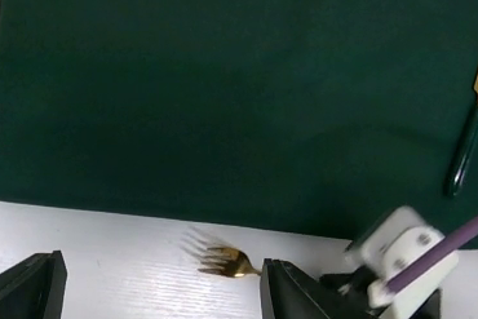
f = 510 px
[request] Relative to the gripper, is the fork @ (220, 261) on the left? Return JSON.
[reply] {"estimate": false}
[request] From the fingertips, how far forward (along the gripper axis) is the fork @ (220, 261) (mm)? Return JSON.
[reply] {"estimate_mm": 146}
